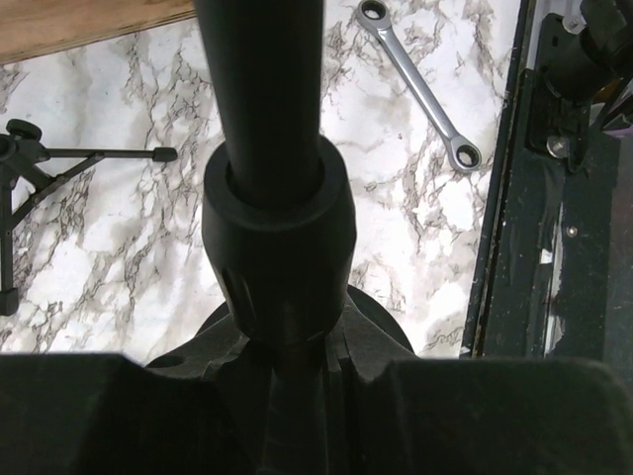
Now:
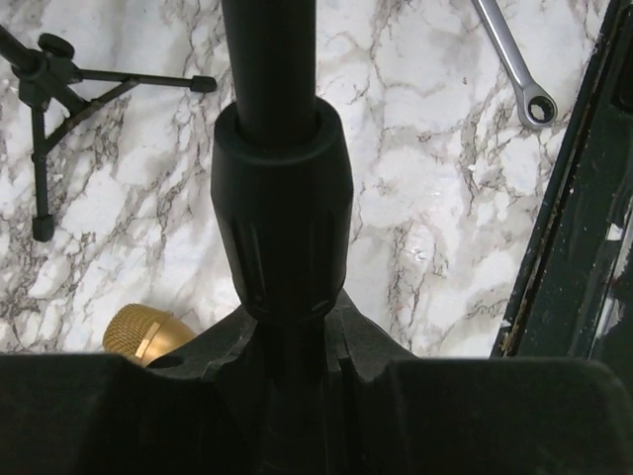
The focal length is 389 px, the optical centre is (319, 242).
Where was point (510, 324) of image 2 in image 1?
[469, 349]
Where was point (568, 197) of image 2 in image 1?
[502, 229]
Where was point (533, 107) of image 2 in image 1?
[461, 154]
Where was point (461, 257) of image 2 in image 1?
[416, 292]
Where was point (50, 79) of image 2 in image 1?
[19, 160]
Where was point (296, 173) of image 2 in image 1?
moved
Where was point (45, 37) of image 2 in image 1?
[13, 122]
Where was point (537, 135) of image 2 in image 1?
[468, 177]
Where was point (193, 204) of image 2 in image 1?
[160, 265]
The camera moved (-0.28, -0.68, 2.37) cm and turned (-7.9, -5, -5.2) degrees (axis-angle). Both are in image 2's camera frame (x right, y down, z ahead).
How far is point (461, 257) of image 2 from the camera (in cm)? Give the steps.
In image 1: (416, 292)
Lens distortion: small
With the camera's turn undone = (416, 292) rotated by (7.9, 5, 5.2) degrees = (449, 249)
Shift in x = 449 - 461 = -12 px
Pixels from centre = 449 - 319 = 130 px
Depth = (focal length × move right - pixels from centre × move ahead) / shift = (389 × (-0.28) - 130 × 2.37) / (-12) = (-108.92 - 308.1) / (-12) = -417.02 / (-12) = 34.8 cm
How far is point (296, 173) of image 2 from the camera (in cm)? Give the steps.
In image 1: it moved, so can't triangulate
Depth by eye ≈ 6.3 cm
